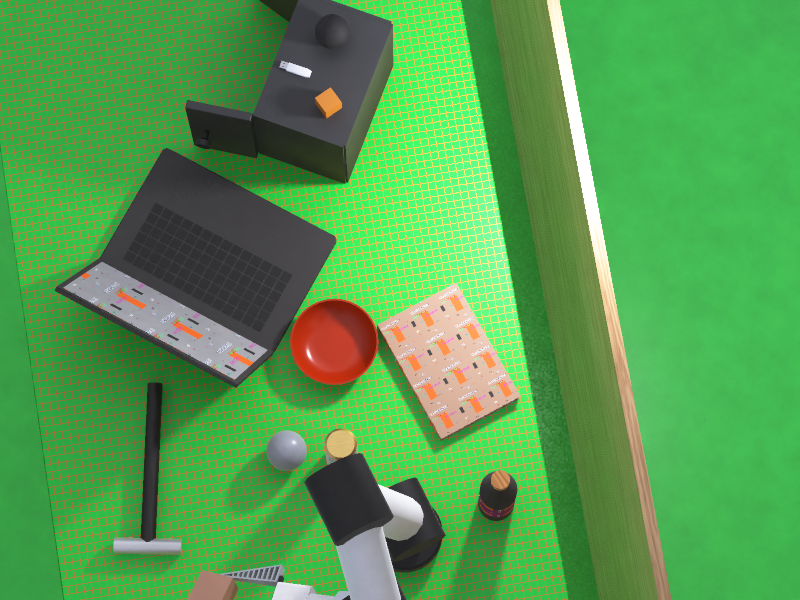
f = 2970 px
Prompt: Let me know the depth of the block near (328, 102). A rough figure will do.
Response: about 4.8 m

Prompt: Camera-to-plug near (295, 69) range? A rough figure will do.
Response: about 4.8 m

Prompt: the depth at the bowl near (334, 341)? A rough figure will do.
Response: about 5.0 m

Prompt: At what distance from the camera does the surface at (151, 471) appear? A rough figure will do.
Response: about 4.9 m

Prompt: how far away is the bowl near (334, 341) from the block near (328, 102)
A rough figure will do.
Response: about 0.4 m

Prompt: Is the bottle near (497, 495) more than 6 m from where the picture was taken? Return a boolean.
Response: false

Prompt: Estimate the distance from the camera to the surface at (781, 322). A rough figure will do.
Response: about 5.8 m

